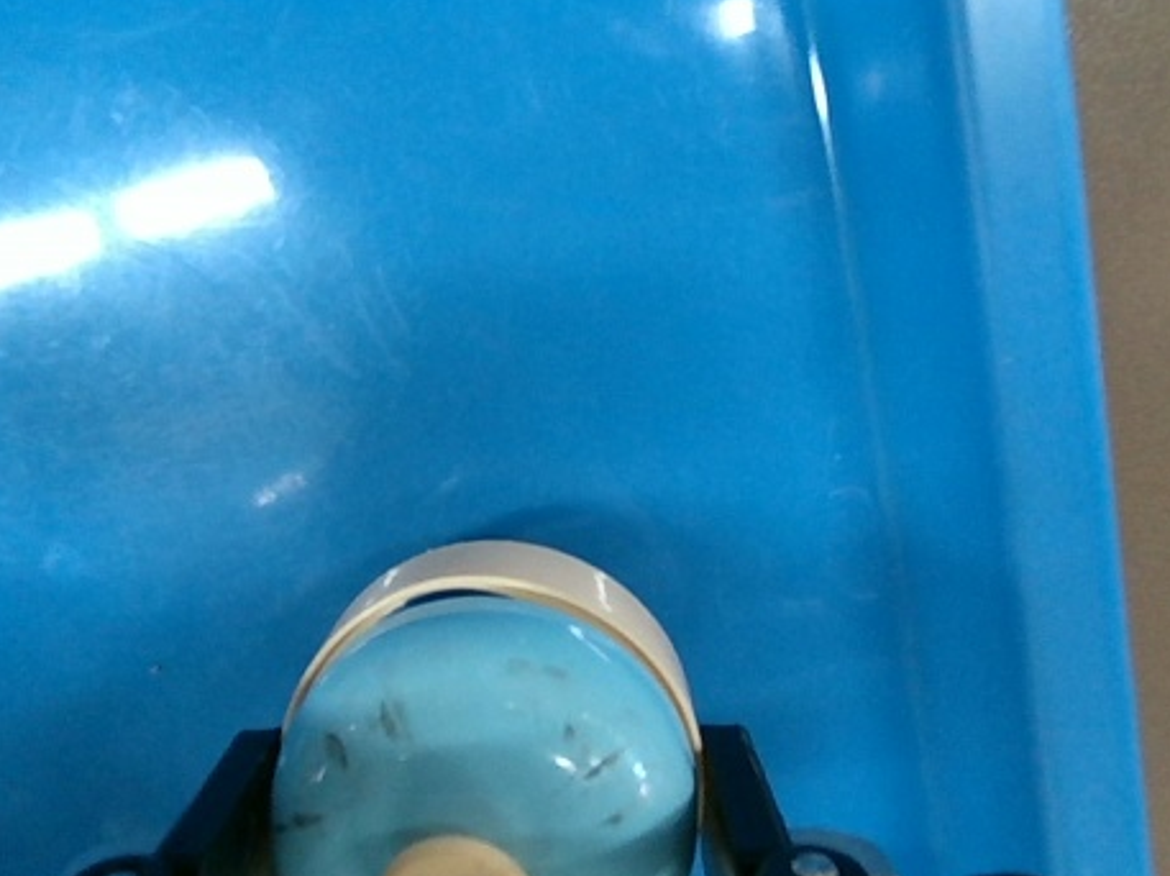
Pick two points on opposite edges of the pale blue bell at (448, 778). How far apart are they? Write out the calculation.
True span ≈ 5.7 cm
Endpoints: (275, 778), (702, 778)
Apparent span = 702 - 275 = 427 px
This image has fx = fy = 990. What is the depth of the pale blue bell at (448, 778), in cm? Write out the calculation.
Distance = focal length * true span / apparent span = 990 * 5.7 / 427 = 13.2 cm
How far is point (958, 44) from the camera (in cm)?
11.9
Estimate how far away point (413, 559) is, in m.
0.156
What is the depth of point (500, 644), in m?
0.128
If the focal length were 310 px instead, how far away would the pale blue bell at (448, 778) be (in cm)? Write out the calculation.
Distance = focal length * true span / apparent span = 310 * 5.7 / 427 = 4.1 cm
